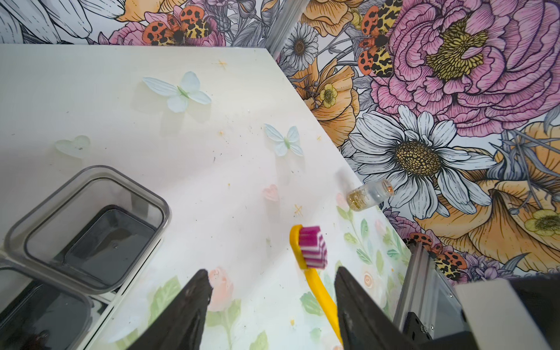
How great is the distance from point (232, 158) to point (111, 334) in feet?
0.871

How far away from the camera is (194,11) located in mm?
420

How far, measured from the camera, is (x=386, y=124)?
1.747 ft

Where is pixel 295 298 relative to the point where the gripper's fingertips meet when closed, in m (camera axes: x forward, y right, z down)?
(0.225, 0.036, 0.146)

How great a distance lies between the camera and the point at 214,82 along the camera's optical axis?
0.444 meters

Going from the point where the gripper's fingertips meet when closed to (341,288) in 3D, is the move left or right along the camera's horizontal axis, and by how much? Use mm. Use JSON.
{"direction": "right", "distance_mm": 31}

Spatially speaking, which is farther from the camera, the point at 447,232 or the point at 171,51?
the point at 447,232

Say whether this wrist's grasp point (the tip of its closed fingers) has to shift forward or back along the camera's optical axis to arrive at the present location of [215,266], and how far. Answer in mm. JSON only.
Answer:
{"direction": "forward", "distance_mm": 186}

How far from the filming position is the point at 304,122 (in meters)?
0.555

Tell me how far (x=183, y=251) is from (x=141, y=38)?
1.316 ft

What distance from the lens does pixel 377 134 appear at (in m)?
0.559

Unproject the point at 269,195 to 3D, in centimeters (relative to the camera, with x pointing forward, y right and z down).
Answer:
(38.2, -1.0, 4.7)

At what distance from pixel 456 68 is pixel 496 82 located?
0.071 metres

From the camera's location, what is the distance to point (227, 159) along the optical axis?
372mm

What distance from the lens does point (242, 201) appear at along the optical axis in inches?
13.69

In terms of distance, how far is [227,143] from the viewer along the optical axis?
0.388m

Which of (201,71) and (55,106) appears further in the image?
(201,71)

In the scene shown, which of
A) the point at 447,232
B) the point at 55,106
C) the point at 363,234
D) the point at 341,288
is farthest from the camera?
the point at 447,232

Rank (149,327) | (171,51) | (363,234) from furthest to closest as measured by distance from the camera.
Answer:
(363,234)
(171,51)
(149,327)

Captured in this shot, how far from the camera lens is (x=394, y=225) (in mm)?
620

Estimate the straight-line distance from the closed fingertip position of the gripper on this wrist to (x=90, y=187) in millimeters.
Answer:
172

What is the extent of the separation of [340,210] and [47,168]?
19.64 inches

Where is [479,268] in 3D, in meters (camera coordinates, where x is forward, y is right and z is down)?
(0.513, 0.538, 0.243)

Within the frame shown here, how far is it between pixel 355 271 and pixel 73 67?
60.3cm

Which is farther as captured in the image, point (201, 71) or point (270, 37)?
point (270, 37)

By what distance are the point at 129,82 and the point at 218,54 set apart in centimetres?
22.8

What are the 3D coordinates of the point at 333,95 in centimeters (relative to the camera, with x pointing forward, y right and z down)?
(60.2, 18.1, -21.2)
